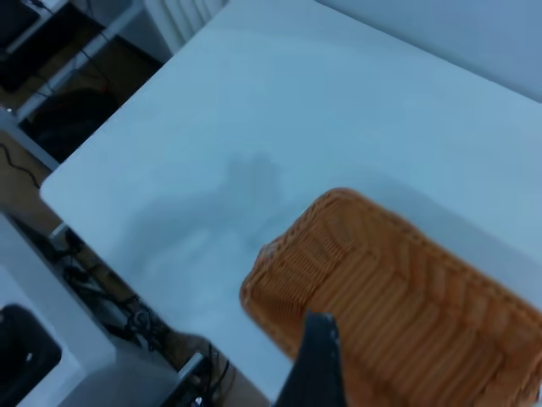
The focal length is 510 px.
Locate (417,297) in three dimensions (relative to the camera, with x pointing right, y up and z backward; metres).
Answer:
(0.190, -0.112, -0.648)

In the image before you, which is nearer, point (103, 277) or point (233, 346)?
point (233, 346)

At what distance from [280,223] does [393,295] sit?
0.210 m

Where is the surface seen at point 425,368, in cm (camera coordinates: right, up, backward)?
(18.8, -18.9, -61.2)

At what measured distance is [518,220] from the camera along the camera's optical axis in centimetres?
69.3

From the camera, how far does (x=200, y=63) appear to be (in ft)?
3.261

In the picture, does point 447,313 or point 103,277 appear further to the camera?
point 103,277

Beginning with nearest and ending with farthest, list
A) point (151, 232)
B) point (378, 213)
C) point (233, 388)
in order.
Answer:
point (378, 213)
point (151, 232)
point (233, 388)

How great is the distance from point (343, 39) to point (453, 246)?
1.427ft

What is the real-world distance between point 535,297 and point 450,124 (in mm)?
284

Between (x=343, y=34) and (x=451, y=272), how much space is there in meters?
0.545

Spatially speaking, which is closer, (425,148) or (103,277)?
(425,148)

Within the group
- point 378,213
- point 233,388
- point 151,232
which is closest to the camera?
point 378,213

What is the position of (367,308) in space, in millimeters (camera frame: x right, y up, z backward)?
(129, -127, -657)

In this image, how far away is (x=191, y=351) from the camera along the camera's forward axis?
5.561 ft

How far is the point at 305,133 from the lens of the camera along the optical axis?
0.851m

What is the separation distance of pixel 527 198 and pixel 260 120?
16.94 inches

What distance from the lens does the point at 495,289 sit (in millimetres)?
514

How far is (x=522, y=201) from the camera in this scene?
0.703 meters

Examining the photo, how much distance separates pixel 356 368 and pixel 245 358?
0.524 feet

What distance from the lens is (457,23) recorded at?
790 mm

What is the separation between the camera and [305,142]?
84.4cm

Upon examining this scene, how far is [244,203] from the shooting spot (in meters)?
0.820
